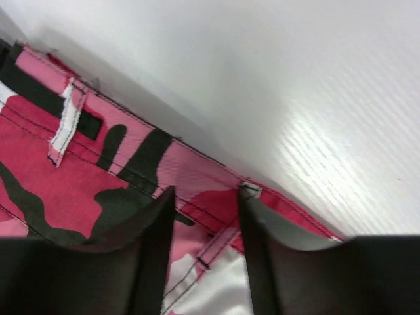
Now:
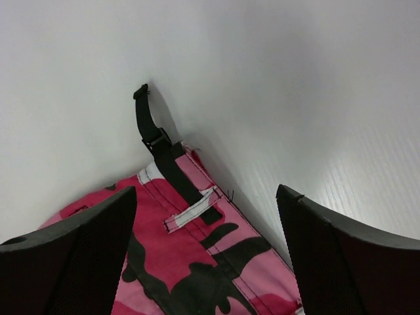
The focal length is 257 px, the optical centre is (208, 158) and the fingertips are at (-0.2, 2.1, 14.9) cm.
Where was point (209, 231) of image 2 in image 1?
[100, 148]
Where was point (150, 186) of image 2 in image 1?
[7, 111]
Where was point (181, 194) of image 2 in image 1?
[43, 107]
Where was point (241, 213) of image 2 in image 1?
[119, 106]
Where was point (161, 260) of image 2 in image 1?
[63, 204]
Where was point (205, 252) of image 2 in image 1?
[108, 175]
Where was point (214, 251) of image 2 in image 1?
[117, 169]
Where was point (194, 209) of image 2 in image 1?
[65, 121]
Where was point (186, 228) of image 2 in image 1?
[72, 153]
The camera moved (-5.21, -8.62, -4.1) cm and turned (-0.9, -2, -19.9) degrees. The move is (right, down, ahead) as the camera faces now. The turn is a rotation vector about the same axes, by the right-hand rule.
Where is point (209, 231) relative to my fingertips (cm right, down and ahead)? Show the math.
In image 1: (100, 148)
Lens distortion: small
Without the rotation = (100, 148) rotated by (0.9, 2, 19.9) degrees = (120, 110)
Parallax in y = 110 - 231 = -121 px
Pixels from centre = 110 - 158 = -48 px
Depth = (focal length * move down - pixels from centre * move ahead) / parallax = (257 * (-8.62) - (-48) * (-4.1)) / (-121) = (-2215.34 - 196.8) / (-121) = -2412.14 / (-121) = 19.9 cm
Right of the camera = (x - centre x) * depth / focal length = (209 - 208) * 19.9 / 257 = 0.1 cm
Down from the camera = (y - centre y) * depth / focal length = (231 - 158) * 19.9 / 257 = 5.7 cm
From the fingertips = (right, down, depth) - fingertips = (0.1, 5.7, 19.9) - (-0.2, 2.1, 14.9) = (0.3, 3.6, 5.0) cm
Between the fingers? no
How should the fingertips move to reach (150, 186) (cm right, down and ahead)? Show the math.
In image 1: (7, 111)
Lens distortion: small
Without the rotation = (7, 111) rotated by (0.9, 2, 19.9) degrees = (48, 45)
Parallax in y = 45 - 186 = -141 px
Pixels from centre = 45 - 158 = -113 px
Depth = (focal length * move down - pixels from centre * move ahead) / parallax = (257 * (-8.62) - (-113) * (-4.1)) / (-141) = (-2215.34 - 463.3) / (-141) = -2678.64 / (-141) = 19.0 cm
Right of the camera = (x - centre x) * depth / focal length = (150 - 208) * 19.0 / 257 = -4.3 cm
Down from the camera = (y - centre y) * depth / focal length = (186 - 158) * 19.0 / 257 = 2.1 cm
From the fingertips = (right, down, depth) - fingertips = (-4.3, 2.1, 19.0) - (-0.2, 2.1, 14.9) = (-4.1, 0.0, 4.1) cm
Between the fingers? no
